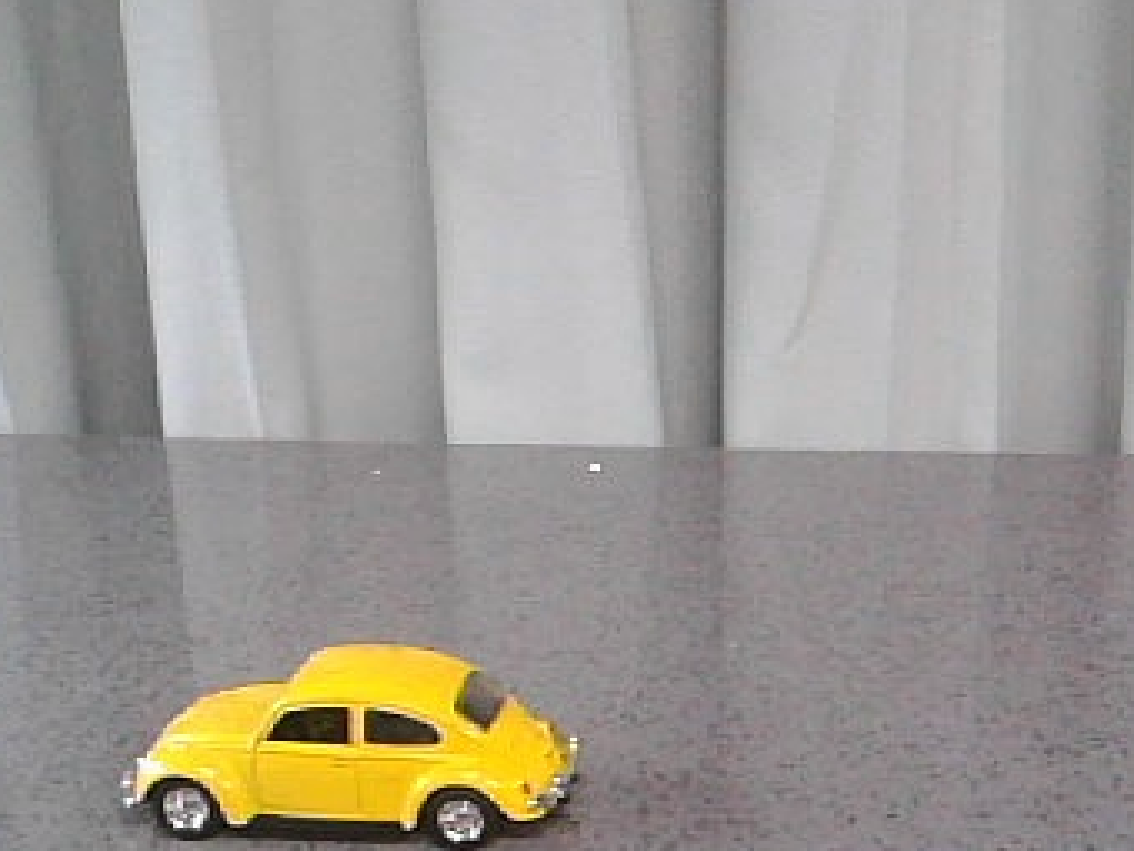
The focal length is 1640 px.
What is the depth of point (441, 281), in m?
0.742
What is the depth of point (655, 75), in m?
0.712
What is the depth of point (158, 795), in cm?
40.9
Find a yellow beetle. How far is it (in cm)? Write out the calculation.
Pixel: (401, 735)
Edge pixels: (160, 736), (576, 751)
Span in pixels = √((576 - 160)² + (751 - 736)²) = 416 px
Physical span ≈ 10.4 cm
Distance from the camera = focal length · physical span / span in pixels = 1640 · 10.4 / 416 = 41.0 cm
